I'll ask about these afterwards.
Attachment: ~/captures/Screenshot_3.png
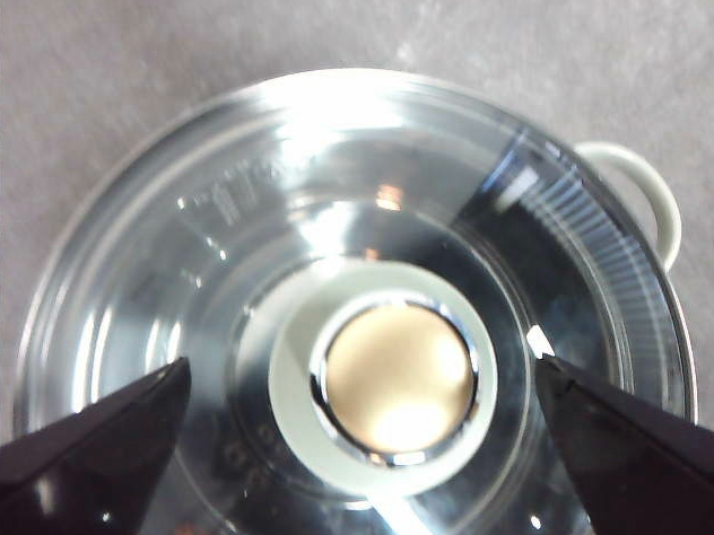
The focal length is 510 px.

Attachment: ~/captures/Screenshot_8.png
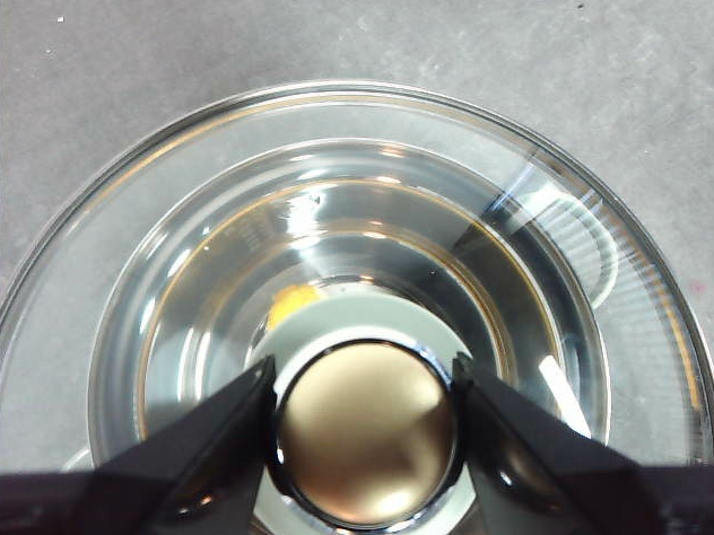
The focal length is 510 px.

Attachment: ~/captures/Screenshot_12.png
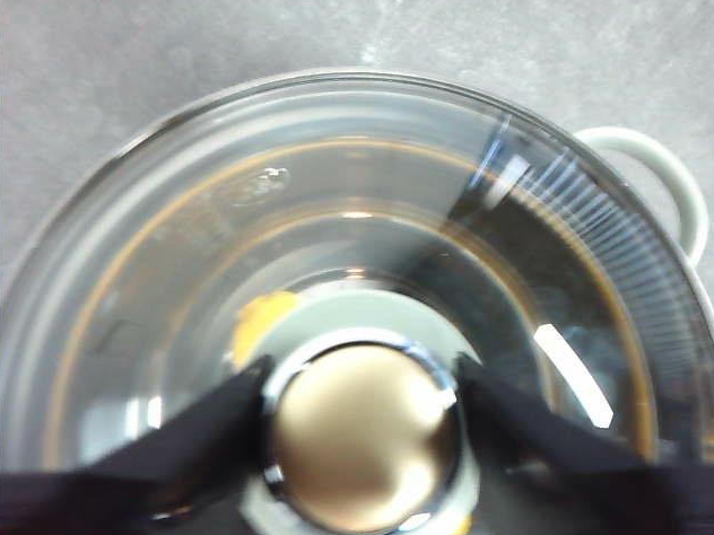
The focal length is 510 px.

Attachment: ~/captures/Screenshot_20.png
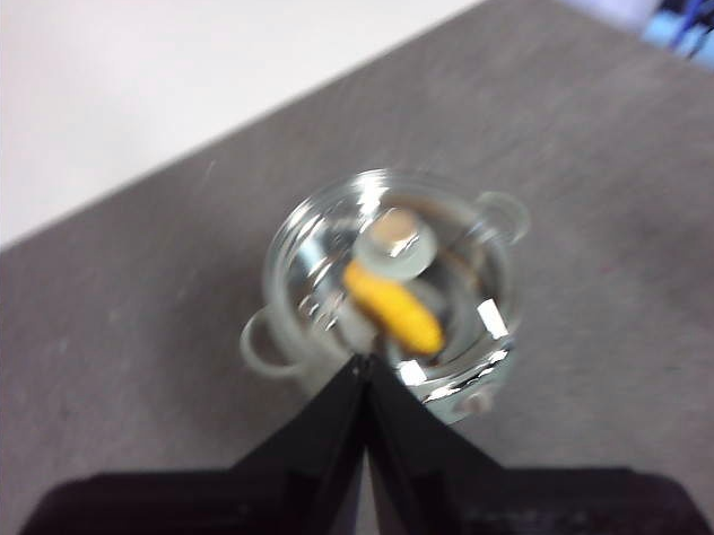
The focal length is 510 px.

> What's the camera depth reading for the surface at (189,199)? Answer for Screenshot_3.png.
~21.1 cm
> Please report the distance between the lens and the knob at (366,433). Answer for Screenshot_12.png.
~10.0 cm
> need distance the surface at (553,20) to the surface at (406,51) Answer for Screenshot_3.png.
~11.5 cm
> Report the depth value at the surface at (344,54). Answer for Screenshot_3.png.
~36.7 cm
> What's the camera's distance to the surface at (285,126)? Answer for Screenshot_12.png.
~17.3 cm
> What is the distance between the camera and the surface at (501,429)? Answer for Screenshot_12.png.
~10.1 cm
